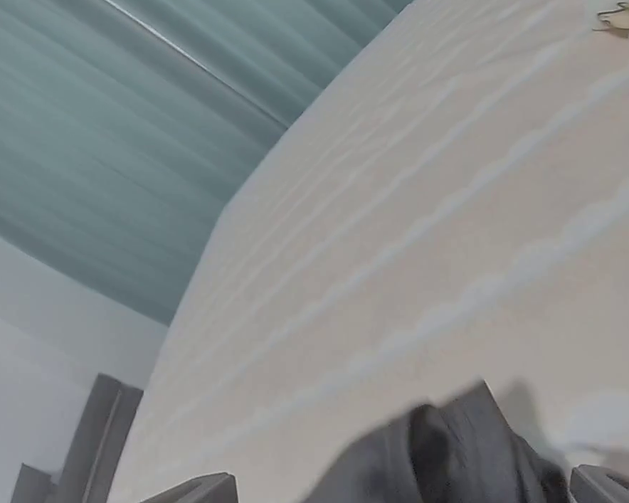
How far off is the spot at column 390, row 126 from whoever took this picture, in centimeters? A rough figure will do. I'd say 39cm.
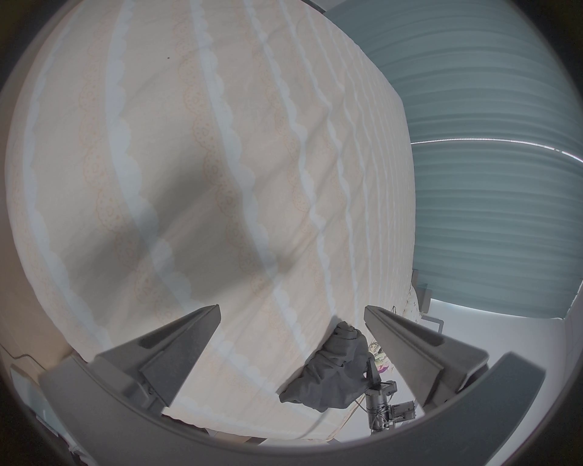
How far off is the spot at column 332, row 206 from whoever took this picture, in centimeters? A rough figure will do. I'd say 21cm.
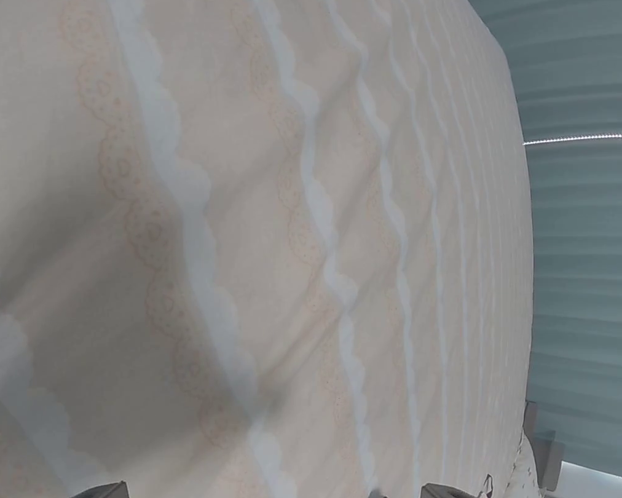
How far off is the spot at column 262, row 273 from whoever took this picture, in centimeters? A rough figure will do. I'd say 14cm.
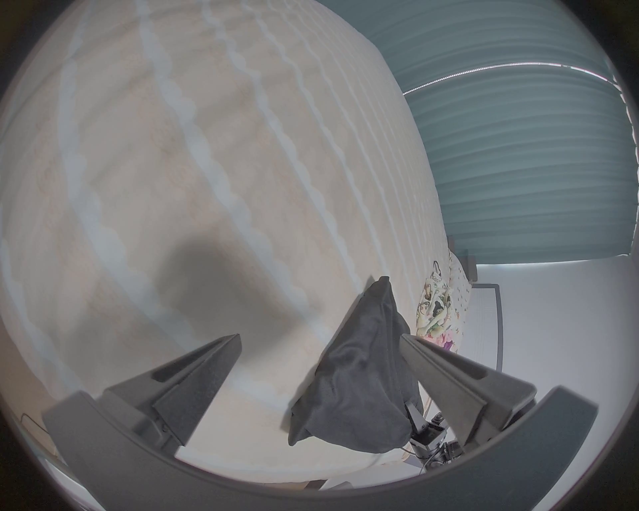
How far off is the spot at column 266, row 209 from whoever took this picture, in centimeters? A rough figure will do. I'd say 13cm.
